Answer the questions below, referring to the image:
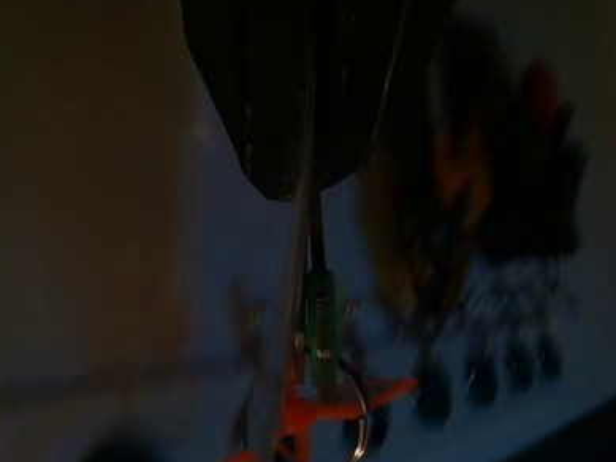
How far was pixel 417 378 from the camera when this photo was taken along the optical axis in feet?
0.742

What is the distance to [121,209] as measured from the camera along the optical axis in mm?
134

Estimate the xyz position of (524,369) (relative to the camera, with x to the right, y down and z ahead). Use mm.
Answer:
(103, 67, 311)

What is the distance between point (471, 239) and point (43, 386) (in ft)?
0.473

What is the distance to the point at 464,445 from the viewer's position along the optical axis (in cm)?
25.2

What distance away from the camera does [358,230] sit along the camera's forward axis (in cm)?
20.8

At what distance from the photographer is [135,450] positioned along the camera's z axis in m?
0.128

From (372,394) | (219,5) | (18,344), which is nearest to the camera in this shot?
(219,5)

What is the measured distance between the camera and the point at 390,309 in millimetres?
217

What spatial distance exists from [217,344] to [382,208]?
3.56 inches

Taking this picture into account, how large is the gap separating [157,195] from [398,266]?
0.101 metres

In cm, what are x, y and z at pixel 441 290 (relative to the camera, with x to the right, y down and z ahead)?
(4.2, 1.9, 20.6)

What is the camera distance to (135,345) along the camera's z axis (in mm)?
132

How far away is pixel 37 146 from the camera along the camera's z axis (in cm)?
12.0

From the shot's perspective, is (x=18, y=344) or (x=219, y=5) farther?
(x=18, y=344)

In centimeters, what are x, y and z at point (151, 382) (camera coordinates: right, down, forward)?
(-3.4, 3.3, 13.3)

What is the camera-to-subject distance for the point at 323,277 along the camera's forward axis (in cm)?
9.9

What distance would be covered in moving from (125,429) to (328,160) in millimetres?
76

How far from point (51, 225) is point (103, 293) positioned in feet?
0.059

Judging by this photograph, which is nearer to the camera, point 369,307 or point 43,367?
point 43,367

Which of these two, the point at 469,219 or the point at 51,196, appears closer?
the point at 51,196

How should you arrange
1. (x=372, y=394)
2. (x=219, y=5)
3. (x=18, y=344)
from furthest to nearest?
(x=372, y=394), (x=18, y=344), (x=219, y=5)

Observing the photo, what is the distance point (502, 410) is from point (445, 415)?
57 mm
